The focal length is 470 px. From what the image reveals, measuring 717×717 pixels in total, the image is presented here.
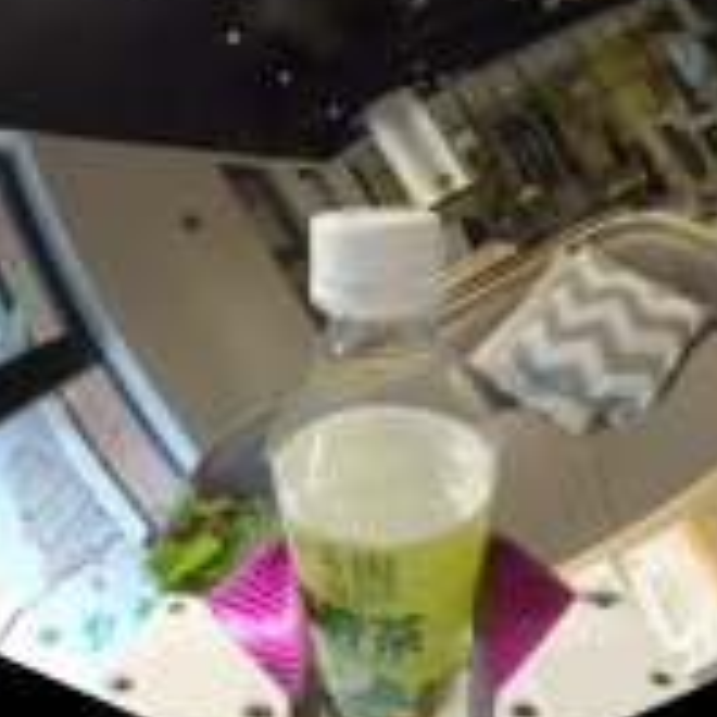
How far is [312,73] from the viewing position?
414.7cm

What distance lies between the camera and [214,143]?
10.922ft

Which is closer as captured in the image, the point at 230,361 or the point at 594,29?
the point at 230,361

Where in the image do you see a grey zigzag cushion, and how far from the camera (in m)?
(605, 323), 1.025 m

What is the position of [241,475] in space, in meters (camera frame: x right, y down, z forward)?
(-0.394, 0.391, 1.527)

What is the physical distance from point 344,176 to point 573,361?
5630 millimetres

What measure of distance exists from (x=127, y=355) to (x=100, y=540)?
0.714 m

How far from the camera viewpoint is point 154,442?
1.746m

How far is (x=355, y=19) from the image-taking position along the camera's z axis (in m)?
3.497

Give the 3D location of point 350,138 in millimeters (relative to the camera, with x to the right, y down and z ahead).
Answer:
(-141, -2926, 5861)

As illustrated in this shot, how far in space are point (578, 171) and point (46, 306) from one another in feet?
19.109

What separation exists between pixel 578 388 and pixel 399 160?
4316mm

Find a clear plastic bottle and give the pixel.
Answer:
(388, 502)

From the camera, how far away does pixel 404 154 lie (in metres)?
4.721

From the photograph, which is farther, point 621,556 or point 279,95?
point 279,95

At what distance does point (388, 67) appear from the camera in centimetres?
460.5

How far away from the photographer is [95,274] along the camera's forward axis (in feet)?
5.450

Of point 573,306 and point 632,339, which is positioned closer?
point 632,339

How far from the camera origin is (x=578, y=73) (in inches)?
187.03
